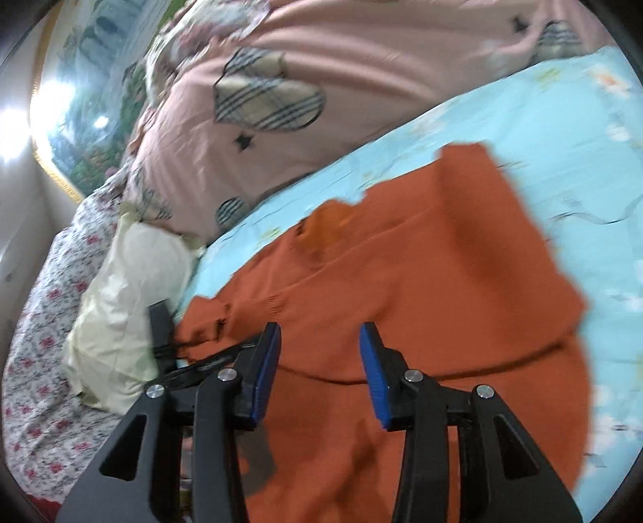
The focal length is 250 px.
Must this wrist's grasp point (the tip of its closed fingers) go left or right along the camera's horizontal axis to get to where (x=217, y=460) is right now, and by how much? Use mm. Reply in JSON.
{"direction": "left", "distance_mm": 25}

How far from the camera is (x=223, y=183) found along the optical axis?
1.663ft

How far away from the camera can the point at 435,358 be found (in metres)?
0.169

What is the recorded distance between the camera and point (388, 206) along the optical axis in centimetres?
28.1

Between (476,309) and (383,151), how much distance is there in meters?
0.297

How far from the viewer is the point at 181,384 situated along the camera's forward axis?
7.67 inches

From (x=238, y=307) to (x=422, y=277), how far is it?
10.98 inches

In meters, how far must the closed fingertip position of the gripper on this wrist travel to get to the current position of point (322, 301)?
0.147

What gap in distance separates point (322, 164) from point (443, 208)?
291 millimetres

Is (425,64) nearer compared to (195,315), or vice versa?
(425,64)

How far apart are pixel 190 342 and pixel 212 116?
1.505ft

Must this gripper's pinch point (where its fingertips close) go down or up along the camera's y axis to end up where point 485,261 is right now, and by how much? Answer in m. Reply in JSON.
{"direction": "up", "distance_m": 0.040}

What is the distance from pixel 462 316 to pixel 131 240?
0.806 meters

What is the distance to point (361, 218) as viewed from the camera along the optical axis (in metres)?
0.300

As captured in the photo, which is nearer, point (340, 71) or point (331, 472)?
point (331, 472)

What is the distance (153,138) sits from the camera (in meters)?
0.454

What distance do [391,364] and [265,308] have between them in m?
0.269

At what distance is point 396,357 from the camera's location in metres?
0.090

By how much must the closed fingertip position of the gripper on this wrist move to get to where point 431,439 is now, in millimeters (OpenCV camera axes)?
(29, 10, -80)

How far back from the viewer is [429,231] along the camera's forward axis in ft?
0.762

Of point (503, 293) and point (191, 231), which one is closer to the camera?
point (503, 293)

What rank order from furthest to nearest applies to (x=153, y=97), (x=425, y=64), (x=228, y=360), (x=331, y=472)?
(x=153, y=97)
(x=425, y=64)
(x=228, y=360)
(x=331, y=472)

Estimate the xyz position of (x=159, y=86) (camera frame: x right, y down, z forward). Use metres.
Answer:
(-0.389, -0.440, 0.393)

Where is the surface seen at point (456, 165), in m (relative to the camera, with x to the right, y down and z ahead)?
(0.150, -0.108, 0.223)

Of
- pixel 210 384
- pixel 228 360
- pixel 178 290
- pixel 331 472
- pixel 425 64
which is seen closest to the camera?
pixel 210 384

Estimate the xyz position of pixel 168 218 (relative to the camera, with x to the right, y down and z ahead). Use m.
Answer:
(-0.446, -0.140, 0.633)

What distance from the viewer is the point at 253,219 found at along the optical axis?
1.762ft
